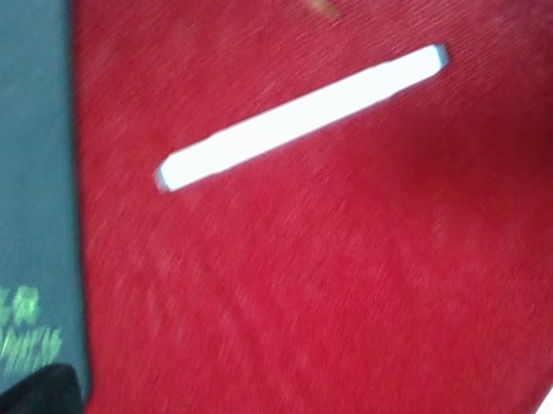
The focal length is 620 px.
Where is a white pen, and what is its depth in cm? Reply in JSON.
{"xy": [244, 141], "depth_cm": 31.5}
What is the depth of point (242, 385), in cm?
33.9
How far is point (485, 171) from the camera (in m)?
0.335
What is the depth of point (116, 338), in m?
0.327
